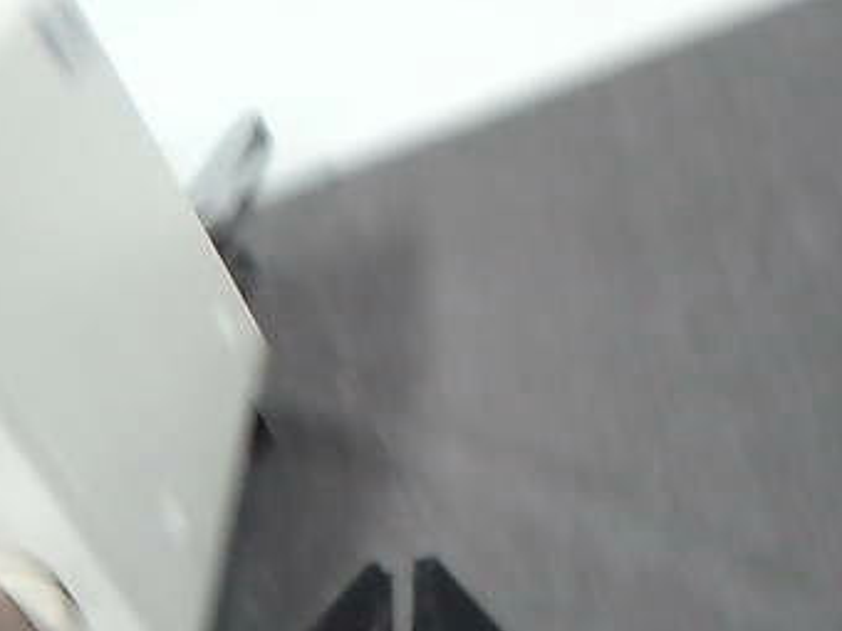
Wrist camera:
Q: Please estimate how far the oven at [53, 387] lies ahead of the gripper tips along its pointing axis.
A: ~7.2 inches.
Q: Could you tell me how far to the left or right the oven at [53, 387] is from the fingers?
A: Left: 3.8 inches.
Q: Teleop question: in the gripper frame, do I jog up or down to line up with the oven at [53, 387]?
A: Down.
